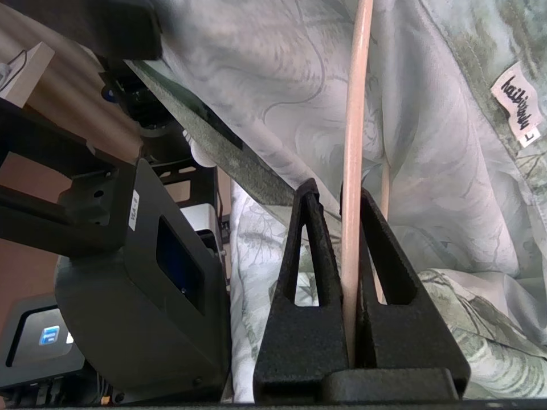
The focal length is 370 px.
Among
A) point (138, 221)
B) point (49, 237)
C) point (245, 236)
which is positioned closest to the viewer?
point (49, 237)

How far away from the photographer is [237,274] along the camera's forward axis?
53.6 centimetres

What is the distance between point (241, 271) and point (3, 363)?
0.31 meters

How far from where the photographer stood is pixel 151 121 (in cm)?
64.2

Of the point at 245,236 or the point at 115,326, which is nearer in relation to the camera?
the point at 115,326

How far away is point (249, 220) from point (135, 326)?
23.6 cm

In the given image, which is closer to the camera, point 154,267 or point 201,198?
point 154,267

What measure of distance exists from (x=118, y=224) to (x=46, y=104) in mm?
1626

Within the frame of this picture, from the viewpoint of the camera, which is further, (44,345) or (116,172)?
(44,345)

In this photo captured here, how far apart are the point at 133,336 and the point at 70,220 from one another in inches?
5.70

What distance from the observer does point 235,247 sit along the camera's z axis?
56.7 cm

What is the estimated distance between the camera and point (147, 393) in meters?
0.45

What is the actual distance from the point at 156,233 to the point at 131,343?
113 millimetres

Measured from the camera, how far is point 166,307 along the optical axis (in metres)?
0.35

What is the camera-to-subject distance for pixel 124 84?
56.1cm

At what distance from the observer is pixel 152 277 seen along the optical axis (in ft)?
1.11

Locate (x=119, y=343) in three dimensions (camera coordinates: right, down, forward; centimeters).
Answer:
(-15.1, 13.6, 37.0)

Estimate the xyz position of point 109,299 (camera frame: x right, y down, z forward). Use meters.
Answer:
(-0.135, 0.078, 0.314)

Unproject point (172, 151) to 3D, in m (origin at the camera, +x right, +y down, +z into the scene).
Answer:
(-0.182, -0.098, 0.681)

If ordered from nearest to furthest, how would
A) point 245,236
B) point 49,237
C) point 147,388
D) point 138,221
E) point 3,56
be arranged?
point 49,237, point 138,221, point 147,388, point 245,236, point 3,56

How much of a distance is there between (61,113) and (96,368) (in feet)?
5.17

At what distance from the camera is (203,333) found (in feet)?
1.41

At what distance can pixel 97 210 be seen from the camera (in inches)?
12.18
